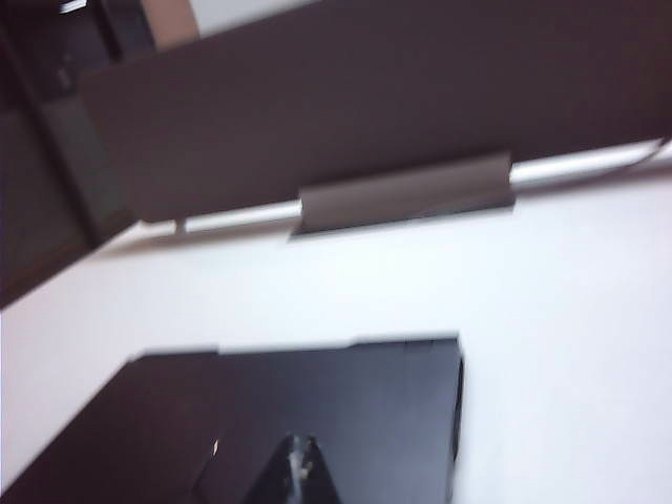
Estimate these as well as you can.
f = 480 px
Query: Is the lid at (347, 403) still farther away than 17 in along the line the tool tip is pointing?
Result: No
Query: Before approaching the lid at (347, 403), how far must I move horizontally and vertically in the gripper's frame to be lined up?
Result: 0.3 in to the right, 8.9 in down
